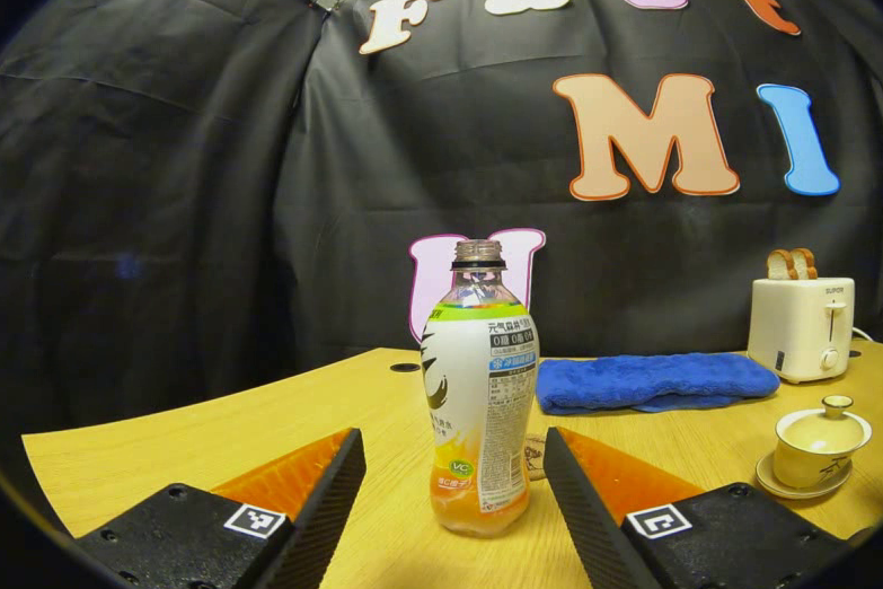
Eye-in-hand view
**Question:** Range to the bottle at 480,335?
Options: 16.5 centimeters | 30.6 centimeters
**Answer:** 16.5 centimeters

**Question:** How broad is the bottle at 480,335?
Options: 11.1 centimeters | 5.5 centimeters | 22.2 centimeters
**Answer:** 5.5 centimeters

